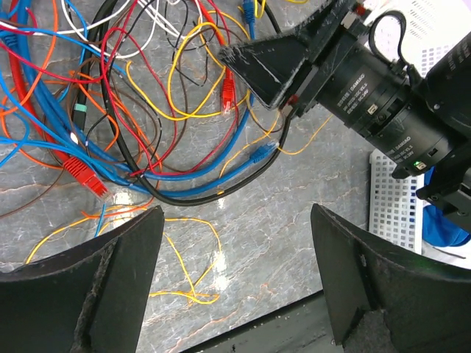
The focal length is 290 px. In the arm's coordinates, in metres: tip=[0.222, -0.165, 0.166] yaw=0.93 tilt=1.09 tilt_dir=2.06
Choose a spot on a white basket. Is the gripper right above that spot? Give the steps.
White basket: at (396, 209)
Where the gripper would land: (133, 204)
Gap right in the picture ~ 0.419 m
Gap up in the picture ~ -0.021 m
Picture right, in the arm's axes = (cos(yaw), sin(yaw)) = (cos(0.93), sin(0.93)) = (0.598, 0.802)
Picture up, in the arm's axes = (-sin(yaw), cos(yaw)) = (-0.802, 0.598)
Move = gap right * picture right + gap up * picture up = 0.419 * (0.598, 0.802) + (-0.021) * (-0.802, 0.598) = (0.267, 0.323) m
New position = tip + move = (0.222, -0.165) + (0.267, 0.323) = (0.489, 0.158) m
Distance to move = sqrt(0.267**2 + 0.323**2) = 0.419 m
Lined up (within 0.02 m)? 0.419 >= 0.02, so no
